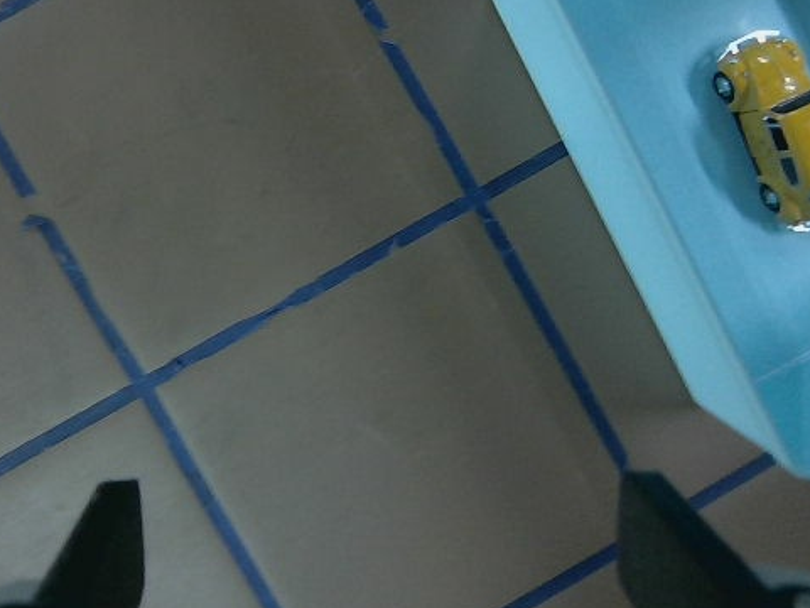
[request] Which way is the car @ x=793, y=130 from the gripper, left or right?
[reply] Going by the photo, right.
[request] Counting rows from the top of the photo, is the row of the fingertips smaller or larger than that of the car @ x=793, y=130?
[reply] The row number is larger for the fingertips.
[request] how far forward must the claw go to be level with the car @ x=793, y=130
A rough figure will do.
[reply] Approx. 30 cm.
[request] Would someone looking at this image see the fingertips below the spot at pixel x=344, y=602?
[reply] No.
